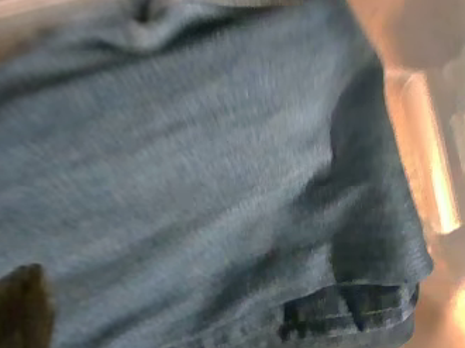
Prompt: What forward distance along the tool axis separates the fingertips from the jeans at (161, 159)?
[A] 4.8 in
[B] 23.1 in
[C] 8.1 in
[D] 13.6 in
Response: A

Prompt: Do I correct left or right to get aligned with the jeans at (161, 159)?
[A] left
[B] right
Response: A

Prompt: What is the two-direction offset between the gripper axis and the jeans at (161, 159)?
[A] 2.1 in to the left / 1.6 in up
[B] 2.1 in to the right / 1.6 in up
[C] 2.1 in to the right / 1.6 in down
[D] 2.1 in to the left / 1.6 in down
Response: D

